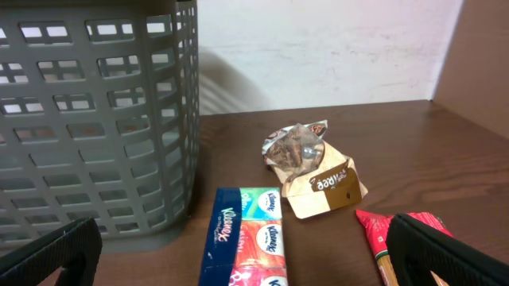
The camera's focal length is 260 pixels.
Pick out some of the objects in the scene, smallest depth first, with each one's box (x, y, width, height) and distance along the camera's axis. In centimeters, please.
1. gray plastic basket: [0, 0, 199, 252], 18.0 cm
2. red snack bag: [235, 221, 51, 47], 23.3 cm
3. red snack bag: [356, 210, 97, 76], 28.2 cm
4. crumpled brown paper bag: [262, 141, 105, 77], 32.2 cm

